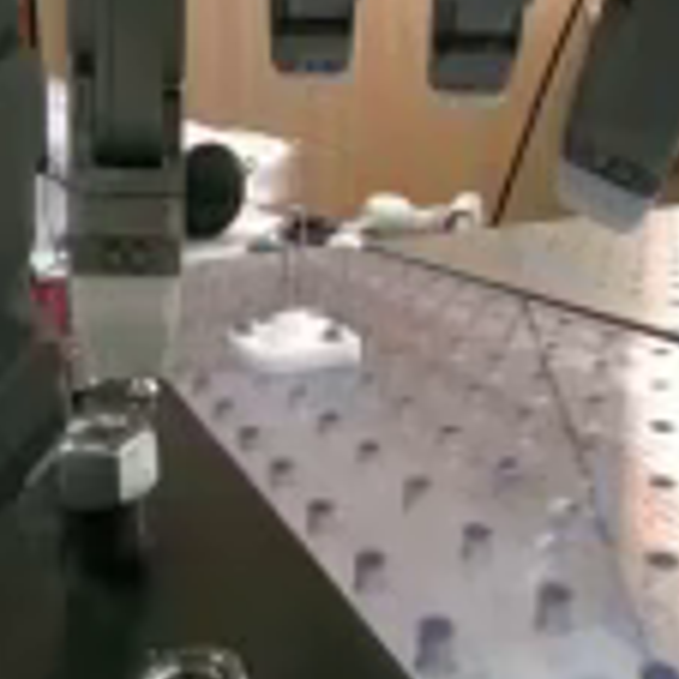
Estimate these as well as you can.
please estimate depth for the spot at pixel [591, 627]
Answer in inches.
5.6 in
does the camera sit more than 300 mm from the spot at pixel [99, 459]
no
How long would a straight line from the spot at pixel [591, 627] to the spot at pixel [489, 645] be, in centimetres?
1.8 cm
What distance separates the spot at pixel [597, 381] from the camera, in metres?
0.262 m
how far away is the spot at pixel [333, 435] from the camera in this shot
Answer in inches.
8.9 in
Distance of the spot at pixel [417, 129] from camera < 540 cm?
yes
